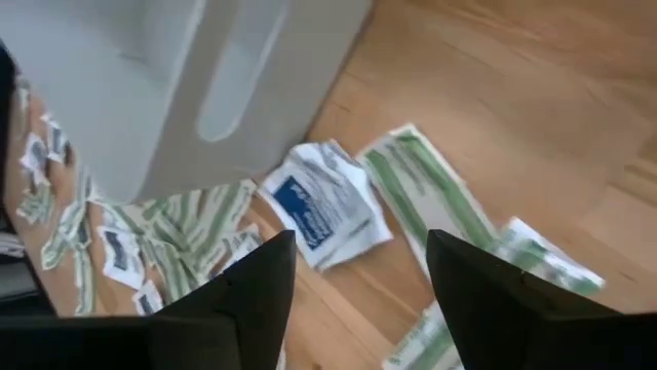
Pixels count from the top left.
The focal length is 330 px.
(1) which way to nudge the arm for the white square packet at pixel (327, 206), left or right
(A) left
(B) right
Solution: A
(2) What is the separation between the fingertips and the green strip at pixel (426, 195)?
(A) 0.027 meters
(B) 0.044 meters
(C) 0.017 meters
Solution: B
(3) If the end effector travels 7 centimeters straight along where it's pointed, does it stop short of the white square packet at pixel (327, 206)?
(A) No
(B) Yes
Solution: A
